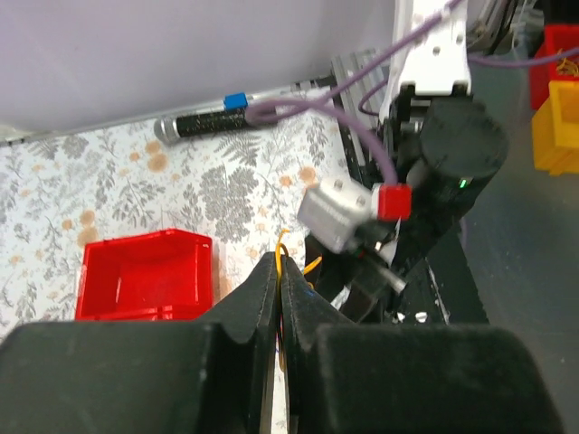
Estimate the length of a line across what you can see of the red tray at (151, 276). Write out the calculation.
Real size ~ 18.2 cm
Edges: (81, 274), (211, 274)
Size in pixels = 211 - 81 = 130 px
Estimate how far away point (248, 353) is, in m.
0.045
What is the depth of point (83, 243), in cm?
61.7
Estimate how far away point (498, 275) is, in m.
0.502
